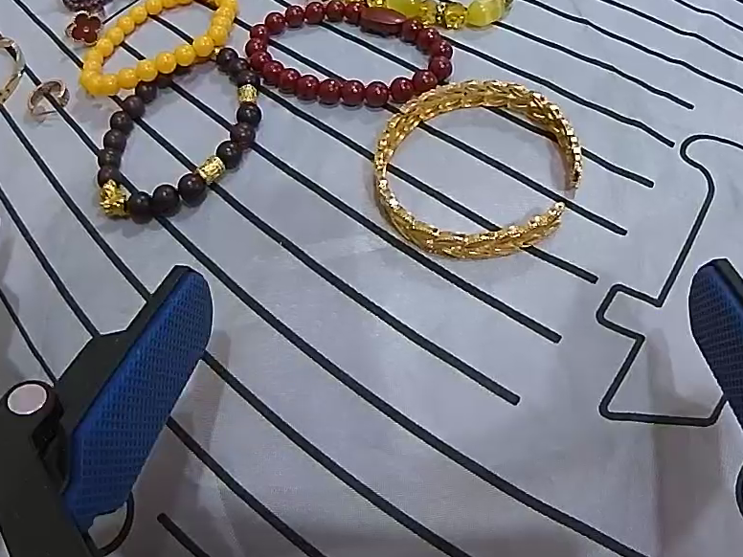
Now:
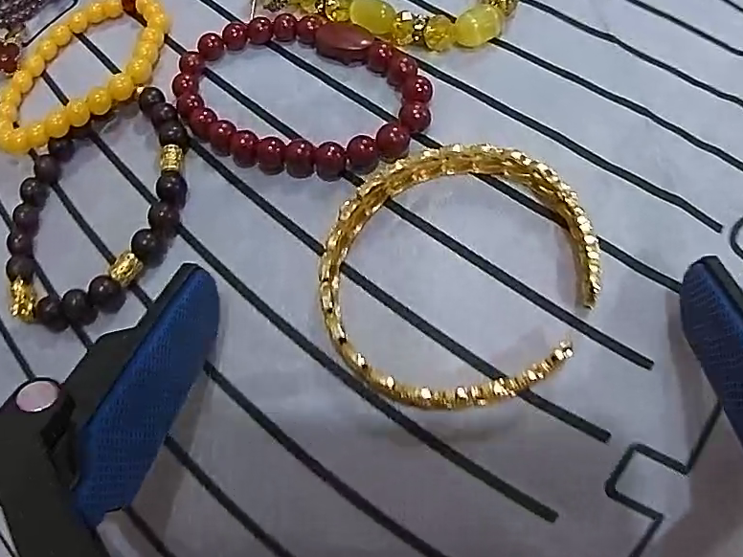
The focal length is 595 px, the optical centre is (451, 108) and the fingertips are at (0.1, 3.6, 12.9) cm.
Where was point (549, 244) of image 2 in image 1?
[543, 151]
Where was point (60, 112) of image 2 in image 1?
[147, 64]
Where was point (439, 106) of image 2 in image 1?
[457, 64]
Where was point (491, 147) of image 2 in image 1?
[499, 84]
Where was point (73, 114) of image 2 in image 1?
[160, 64]
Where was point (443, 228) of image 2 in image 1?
[464, 140]
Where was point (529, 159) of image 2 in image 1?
[528, 93]
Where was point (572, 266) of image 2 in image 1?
[561, 165]
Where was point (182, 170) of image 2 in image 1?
[257, 103]
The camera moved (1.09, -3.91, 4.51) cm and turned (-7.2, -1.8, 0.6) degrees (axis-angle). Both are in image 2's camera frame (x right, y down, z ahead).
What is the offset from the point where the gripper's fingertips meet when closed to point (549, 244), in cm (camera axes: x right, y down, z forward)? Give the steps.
Same point in image 1: (543, 151)
Lens distortion: small
Without the rotation = (543, 151) rotated by (7.2, 1.8, -0.6) degrees = (562, 75)
Shift in y = 75 - 244 = -169 px
Pixels from centre = 75 - 108 = -33 px
Depth = (focal length · move down - pixels from centre · move ahead) / shift = (595 · (-3.91) - (-33) · 4.51) / (-169) = (-2326.45 - (-148.83)) / (-169) = -2177.62 / (-169) = 12.9 cm
Right of the camera = (x - centre x) · depth / focal length = (549 - 451) · 12.9 / 595 = 2.1 cm
Down from the camera = (y - centre y) · depth / focal length = (244 - 108) · 12.9 / 595 = 2.9 cm
From the fingertips = (right, down, depth) - fingertips = (2.1, 2.9, 12.9) - (0.1, 3.6, 12.9) = (2.0, -0.7, 0.0) cm
Would closing now pinch that exact spot? maybe
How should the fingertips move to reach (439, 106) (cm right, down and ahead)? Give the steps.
Same point in image 1: (457, 64)
Lens distortion: small
Without the rotation = (457, 64) rotated by (7.2, 1.8, -0.6) degrees = (475, -13)
Shift in y = -13 - 106 = -119 px
Pixels from centre = -13 - 108 = -121 px
Depth = (focal length · move down - pixels from centre · move ahead) / shift = (595 · (-3.91) - (-121) · 4.51) / (-119) = (-2326.45 - (-545.71)) / (-119) = -1780.74 / (-119) = 15.0 cm
Right of the camera = (x - centre x) · depth / focal length = (439 - 451) · 15.0 / 595 = -0.3 cm
Down from the camera = (y - centre y) · depth / focal length = (106 - 108) · 15.0 / 595 = -0.1 cm
From the fingertips = (right, down, depth) - fingertips = (-0.3, -0.1, 15.0) - (0.1, 3.6, 12.9) = (-0.4, -3.7, 2.1) cm
Would closing now pinch that exact spot? no
